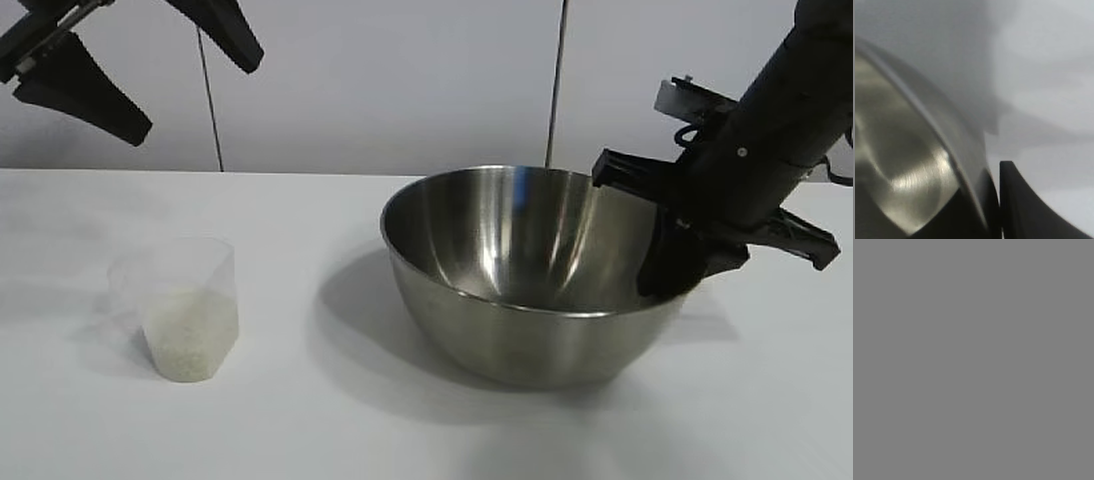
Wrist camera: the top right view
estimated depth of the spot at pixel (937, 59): 19 centimetres
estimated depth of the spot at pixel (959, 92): 19 centimetres
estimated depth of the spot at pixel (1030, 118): 17 centimetres
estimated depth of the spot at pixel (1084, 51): 15 centimetres
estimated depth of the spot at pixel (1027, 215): 8 centimetres
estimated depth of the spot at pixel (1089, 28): 15 centimetres
